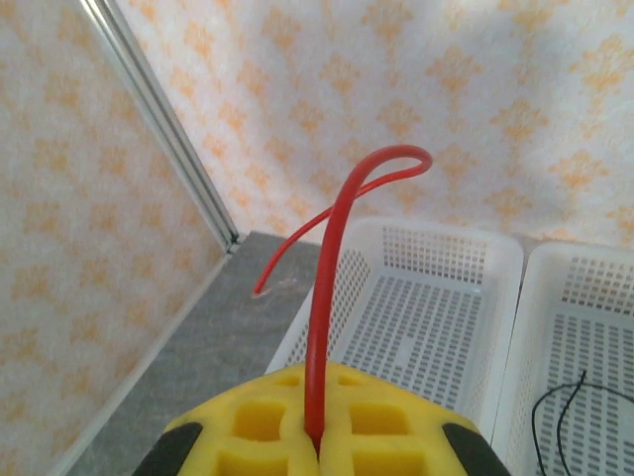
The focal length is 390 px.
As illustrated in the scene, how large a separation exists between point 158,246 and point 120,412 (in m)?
0.295

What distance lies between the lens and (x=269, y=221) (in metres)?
0.814

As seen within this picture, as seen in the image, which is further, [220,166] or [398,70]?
[220,166]

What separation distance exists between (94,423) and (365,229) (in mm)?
548

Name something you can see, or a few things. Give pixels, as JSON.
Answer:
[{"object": "single red cable", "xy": [331, 257]}]

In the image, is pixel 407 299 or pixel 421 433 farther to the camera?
pixel 407 299

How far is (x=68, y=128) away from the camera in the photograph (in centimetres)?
57.4

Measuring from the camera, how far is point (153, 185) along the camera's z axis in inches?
28.31

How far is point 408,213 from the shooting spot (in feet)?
2.041

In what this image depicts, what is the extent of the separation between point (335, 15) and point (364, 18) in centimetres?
3.6

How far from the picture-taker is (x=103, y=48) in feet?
1.958

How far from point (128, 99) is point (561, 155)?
0.652 meters

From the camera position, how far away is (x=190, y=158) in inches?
29.63

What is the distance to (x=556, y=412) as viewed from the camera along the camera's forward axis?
0.470 m

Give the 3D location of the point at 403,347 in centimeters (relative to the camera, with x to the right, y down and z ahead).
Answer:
(12.3, 16.8, 57.7)

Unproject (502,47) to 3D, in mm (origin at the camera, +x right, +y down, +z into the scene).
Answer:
(187, -193, 395)

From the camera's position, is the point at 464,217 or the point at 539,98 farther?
the point at 464,217

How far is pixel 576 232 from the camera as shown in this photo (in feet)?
1.674
